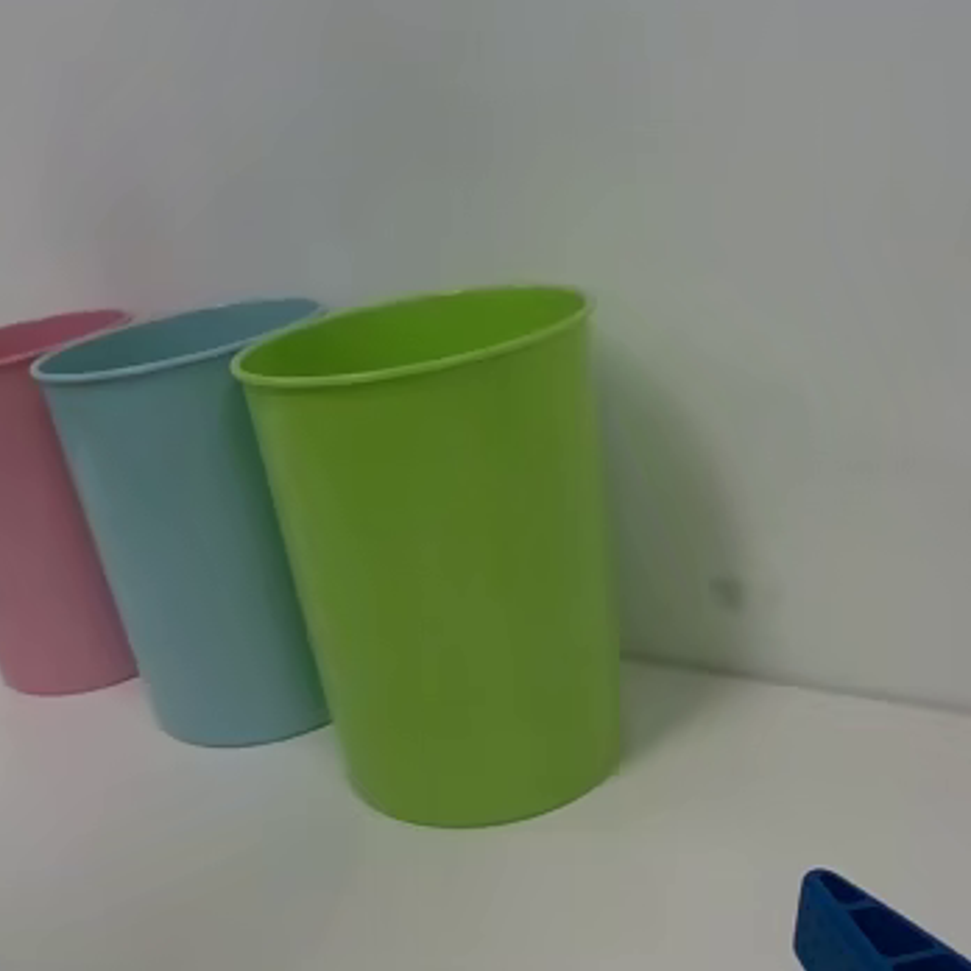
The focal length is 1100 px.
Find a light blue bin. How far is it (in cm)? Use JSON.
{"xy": [171, 475], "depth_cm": 55.4}
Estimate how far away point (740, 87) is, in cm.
46.9
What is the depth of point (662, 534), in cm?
59.3
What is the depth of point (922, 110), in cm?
43.4
